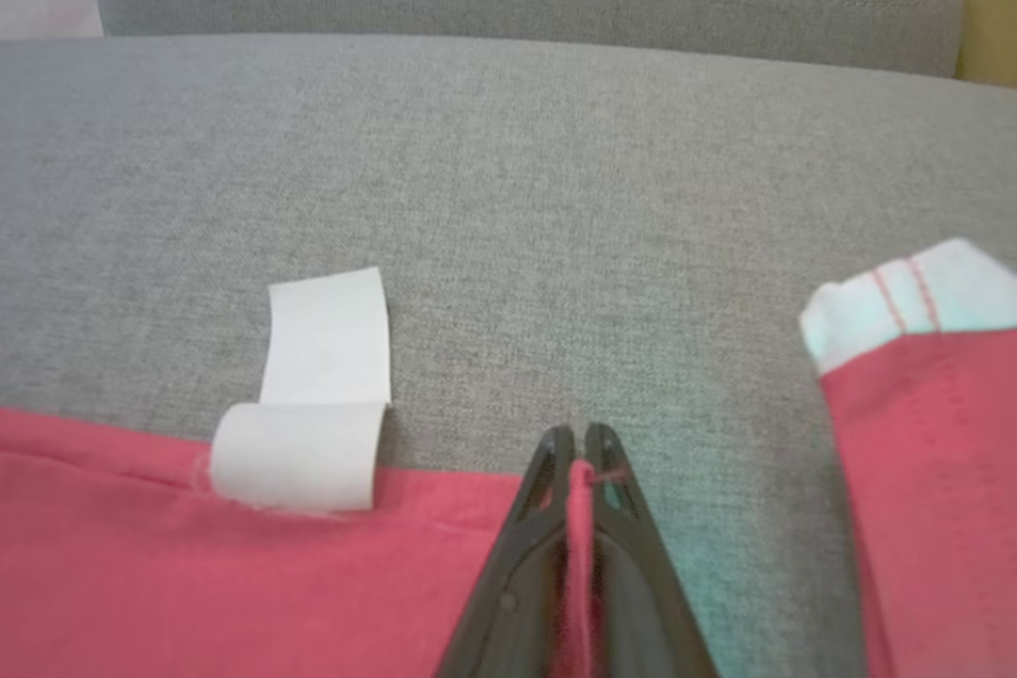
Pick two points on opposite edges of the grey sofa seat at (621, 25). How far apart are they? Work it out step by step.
Real size ≈ 51.8 cm
Endpoints: (103, 25), (959, 25)
Size in pixels = 959 - 103 = 856 px
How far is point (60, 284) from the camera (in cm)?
11.9
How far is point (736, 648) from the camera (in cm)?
9.1
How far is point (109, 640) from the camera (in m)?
0.083
